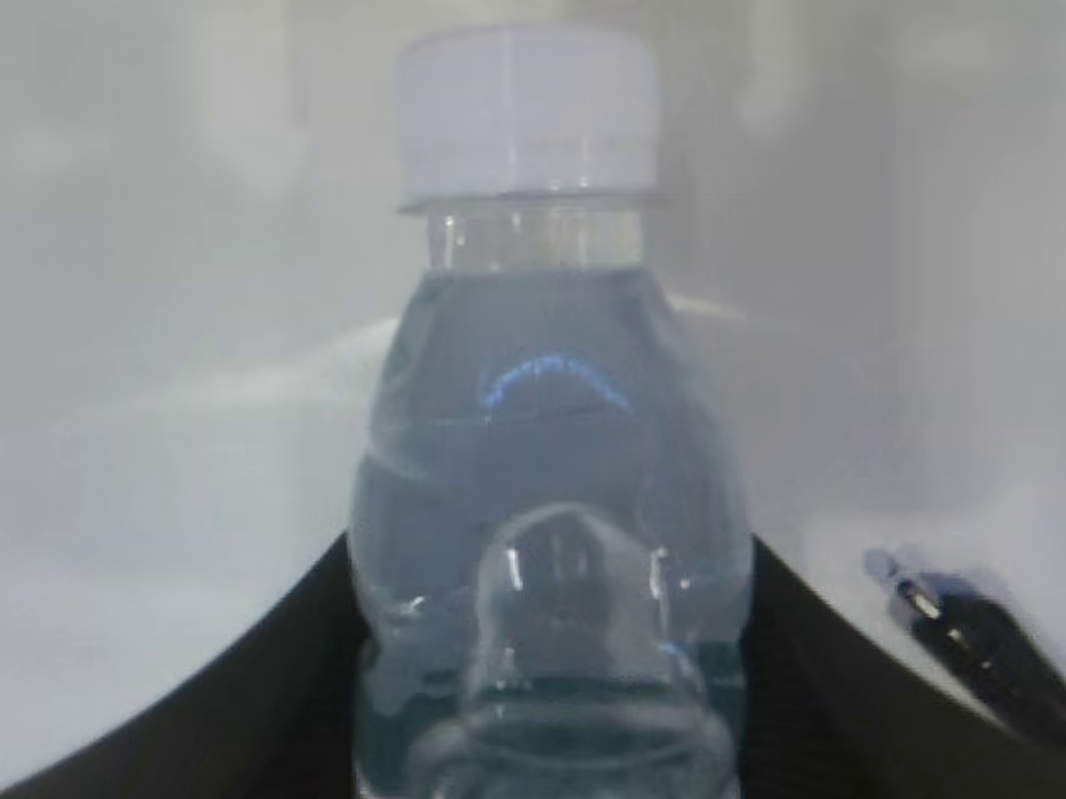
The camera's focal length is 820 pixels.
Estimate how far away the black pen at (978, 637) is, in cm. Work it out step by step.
Physical size ≈ 1.6 cm
Endpoints: (950, 667), (1005, 610)
Size in pixels = sqrt((1005 - 950)^2 + (667 - 610)^2) = 79 px
Depth = focal length * physical size / size in pixels = 820 * 1.6 / 79 = 16.6 cm
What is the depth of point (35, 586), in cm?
16.4
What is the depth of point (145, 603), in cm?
16.5
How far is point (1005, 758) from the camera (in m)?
0.07
